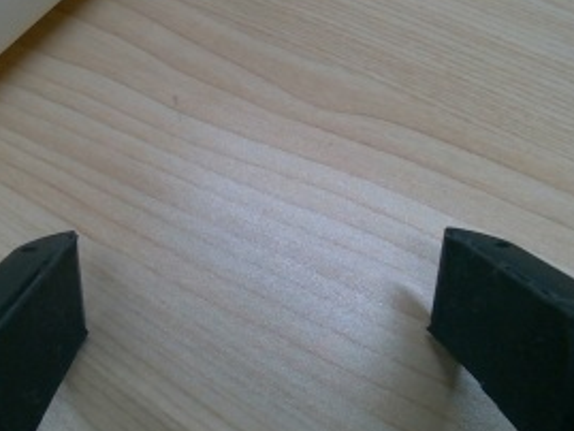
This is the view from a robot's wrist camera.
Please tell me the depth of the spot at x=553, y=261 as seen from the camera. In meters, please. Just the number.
0.126
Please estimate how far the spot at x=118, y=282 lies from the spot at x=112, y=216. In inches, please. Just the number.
0.7
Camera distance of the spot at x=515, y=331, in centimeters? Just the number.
7.5
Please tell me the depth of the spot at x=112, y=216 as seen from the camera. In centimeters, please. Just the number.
11.6
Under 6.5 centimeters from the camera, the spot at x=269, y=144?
no
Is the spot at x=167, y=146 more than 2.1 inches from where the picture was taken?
yes
